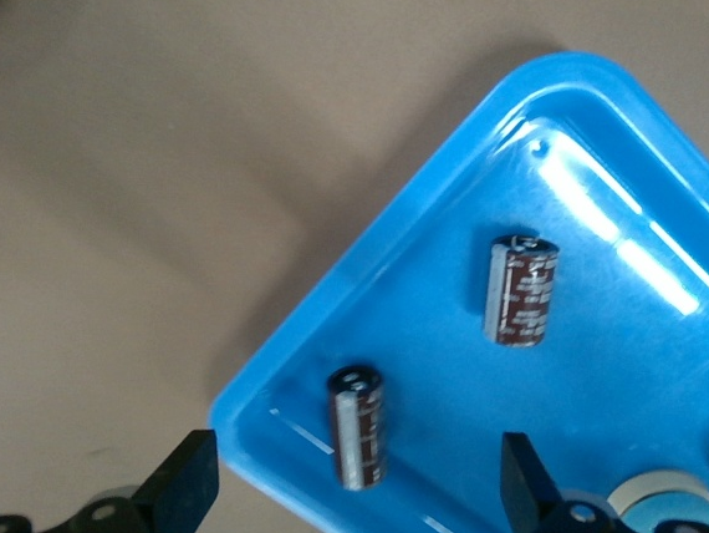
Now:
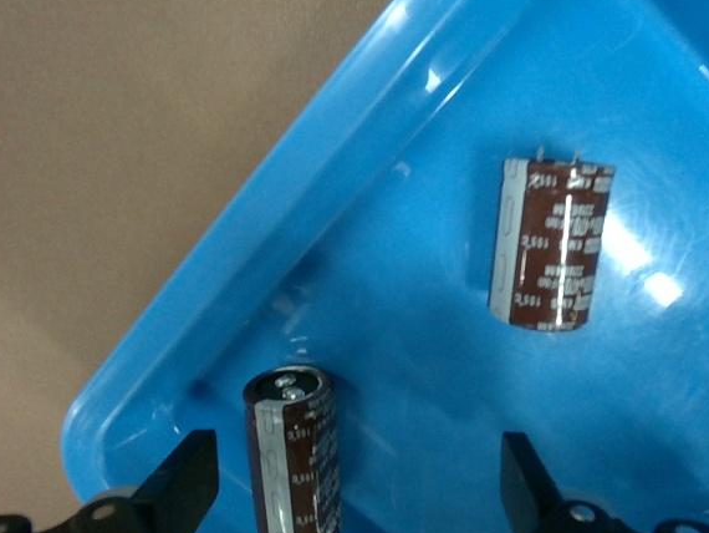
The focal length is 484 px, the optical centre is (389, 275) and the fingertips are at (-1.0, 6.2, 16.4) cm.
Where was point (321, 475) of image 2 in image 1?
[377, 436]
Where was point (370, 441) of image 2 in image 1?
[404, 412]
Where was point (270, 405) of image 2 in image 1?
[347, 395]
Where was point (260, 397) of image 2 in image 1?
[340, 390]
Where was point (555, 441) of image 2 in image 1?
[524, 410]
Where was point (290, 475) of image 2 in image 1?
[359, 437]
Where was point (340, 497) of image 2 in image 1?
[385, 448]
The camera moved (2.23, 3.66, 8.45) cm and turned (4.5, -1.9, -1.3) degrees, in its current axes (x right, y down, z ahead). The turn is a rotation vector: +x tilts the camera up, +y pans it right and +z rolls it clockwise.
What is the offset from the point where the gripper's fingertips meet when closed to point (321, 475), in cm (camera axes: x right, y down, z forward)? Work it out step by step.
Match in image 1: (377, 436)
Lens distortion: small
Without the rotation = (377, 436) rotated by (-4.5, 1.9, 1.3) degrees = (389, 479)
Disparity in x = 389 − 321 = 68 px
Pixels from centre = 389 − 389 = 0 px
Depth = (focal length × move right − pixels from centre × move ahead) ÷ disparity = (484 × 2.23 − 0 × 8.45) ÷ 68 = (1079.32 − 0) ÷ 68 = 1079.32 ÷ 68 = 15.9 cm
Right of the camera = (x − centre x) × depth ÷ focal length = (321 − 389) × 15.9 ÷ 484 = -2.2 cm
Down from the camera = (y − centre y) × depth ÷ focal length = (475 − 275) × 15.9 ÷ 484 = 6.6 cm
Offset = (right, down, depth) − fingertips = (-2.2, 6.6, 15.9) − (-1.0, 6.2, 16.4) = (-1.2, 0.4, -0.5) cm
Is that point where the fingertips would close? yes
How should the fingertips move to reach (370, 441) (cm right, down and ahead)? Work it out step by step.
Match in image 1: (404, 412)
Lens distortion: small
Without the rotation = (404, 412) rotated by (-4.5, 1.9, 1.3) degrees = (417, 455)
Disparity in x = 417 − 370 = 47 px
Pixels from centre = 417 − 389 = 28 px
Depth = (focal length × move right − pixels from centre × move ahead) ÷ disparity = (484 × 2.23 − 28 × 8.45) ÷ 47 = (1079.32 − 236.6) ÷ 47 = 842.72 ÷ 47 = 17.9 cm
Right of the camera = (x − centre x) × depth ÷ focal length = (370 − 389) × 17.9 ÷ 484 = -0.7 cm
Down from the camera = (y − centre y) × depth ÷ focal length = (441 − 275) × 17.9 ÷ 484 = 6.1 cm
Offset = (right, down, depth) − fingertips = (-0.7, 6.1, 17.9) − (-1.0, 6.2, 16.4) = (0.3, -0.1, 1.5) cm
Is that point where the fingertips would close? maybe
